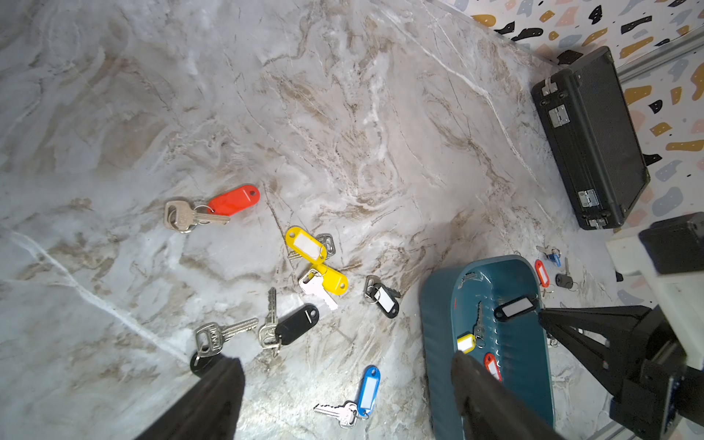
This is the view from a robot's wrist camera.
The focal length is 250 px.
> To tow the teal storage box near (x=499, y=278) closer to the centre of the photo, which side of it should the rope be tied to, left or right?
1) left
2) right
1) left
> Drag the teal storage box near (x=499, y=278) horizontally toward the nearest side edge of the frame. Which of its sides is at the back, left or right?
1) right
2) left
2) left
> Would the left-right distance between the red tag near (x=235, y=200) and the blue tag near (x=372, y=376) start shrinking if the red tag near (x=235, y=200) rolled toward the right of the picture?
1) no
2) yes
2) yes
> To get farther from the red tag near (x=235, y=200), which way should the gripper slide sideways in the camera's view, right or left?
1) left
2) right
2) right
